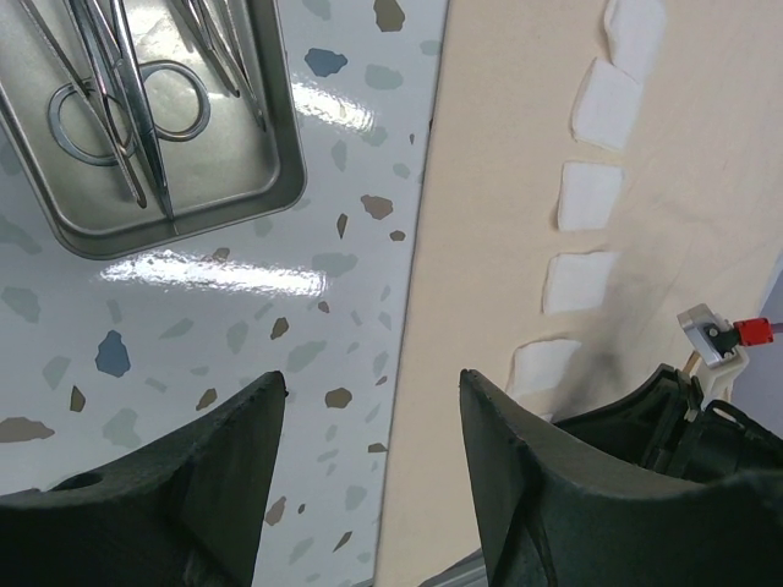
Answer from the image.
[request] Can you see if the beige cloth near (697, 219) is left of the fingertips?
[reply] no
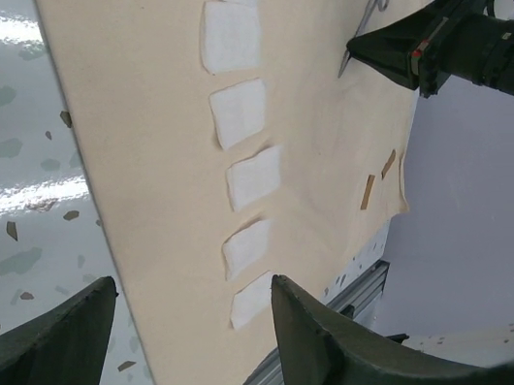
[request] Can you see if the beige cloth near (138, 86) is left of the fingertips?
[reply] yes
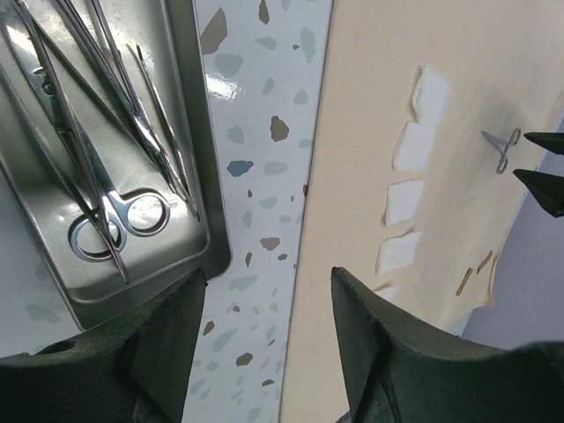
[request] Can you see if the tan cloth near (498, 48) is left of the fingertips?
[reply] no
